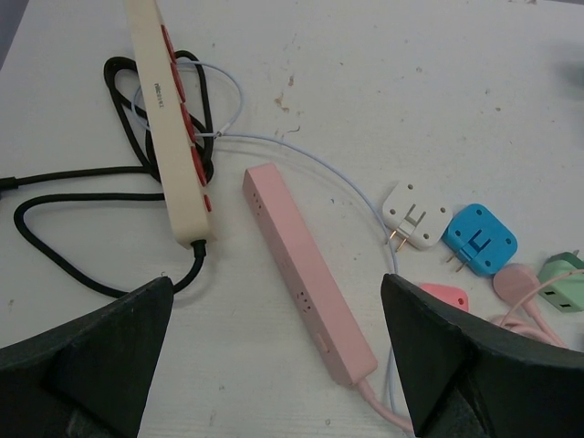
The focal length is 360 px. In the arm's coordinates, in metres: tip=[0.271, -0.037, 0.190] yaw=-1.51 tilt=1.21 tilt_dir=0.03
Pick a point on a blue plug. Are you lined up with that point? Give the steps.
Blue plug: pixel (484, 244)
Where the gripper would land if lowered straight down: (267, 321)
Offset right in the picture ≈ 0.212 m
Offset up in the picture ≈ 0.074 m
Picture right, in the arm's axes = (cos(yaw), sin(yaw)) = (cos(-1.51), sin(-1.51)) = (0.061, -0.998)
Picture up, in the arm's axes = (-sin(yaw), cos(yaw)) = (0.998, 0.061)
Move = offset right · picture right + offset up · picture up = 0.212 · (0.061, -0.998) + 0.074 · (0.998, 0.061) = (0.087, -0.207) m
New position = tip + move = (0.271, -0.037) + (0.087, -0.207) = (0.358, -0.244) m
Distance to move = √(0.087² + (-0.207)²) = 0.225 m
Lined up (within 0.02 m)? 0.225 ≥ 0.02, so no
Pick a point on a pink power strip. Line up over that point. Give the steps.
Pink power strip: pixel (345, 351)
Where the gripper would land if lowered straight down: (267, 321)
Offset right in the picture ≈ 0.060 m
Offset up in the picture ≈ -0.026 m
Picture right, in the arm's axes = (cos(yaw), sin(yaw)) = (cos(-1.51), sin(-1.51)) = (0.061, -0.998)
Picture up, in the arm's axes = (-sin(yaw), cos(yaw)) = (0.998, 0.061)
Move = offset right · picture right + offset up · picture up = 0.060 · (0.061, -0.998) + (-0.026) · (0.998, 0.061) = (-0.022, -0.061) m
New position = tip + move = (0.271, -0.037) + (-0.022, -0.061) = (0.249, -0.098) m
Distance to move = √((-0.022)² + (-0.061)²) = 0.065 m
Lined up before moving (within 0.02 m)? 0.065 ≥ 0.02, so no
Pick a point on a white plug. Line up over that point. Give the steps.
White plug: pixel (416, 214)
Where the gripper would land if lowered straight down: (267, 321)
Offset right in the picture ≈ 0.143 m
Offset up in the picture ≈ 0.101 m
Picture right, in the arm's axes = (cos(yaw), sin(yaw)) = (cos(-1.51), sin(-1.51)) = (0.061, -0.998)
Picture up, in the arm's axes = (-sin(yaw), cos(yaw)) = (0.998, 0.061)
Move = offset right · picture right + offset up · picture up = 0.143 · (0.061, -0.998) + 0.101 · (0.998, 0.061) = (0.110, -0.137) m
New position = tip + move = (0.271, -0.037) + (0.110, -0.137) = (0.381, -0.174) m
Distance to move = √(0.110² + (-0.137)²) = 0.176 m
Lined up before moving (within 0.02 m)? 0.176 ≥ 0.02, so no
